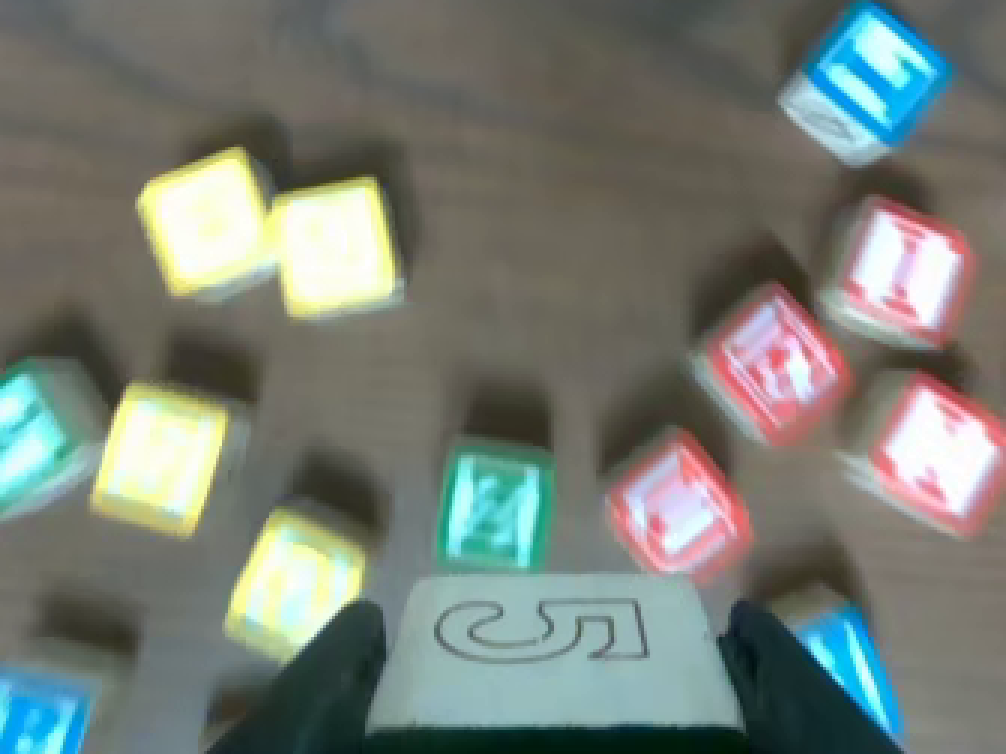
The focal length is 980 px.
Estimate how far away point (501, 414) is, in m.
0.297
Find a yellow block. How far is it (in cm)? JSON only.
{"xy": [330, 219], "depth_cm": 26.9}
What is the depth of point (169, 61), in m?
0.302
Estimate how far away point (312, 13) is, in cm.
30.4
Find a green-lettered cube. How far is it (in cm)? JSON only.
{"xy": [495, 498], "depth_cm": 26.6}
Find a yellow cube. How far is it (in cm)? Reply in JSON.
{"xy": [205, 204], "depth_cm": 26.9}
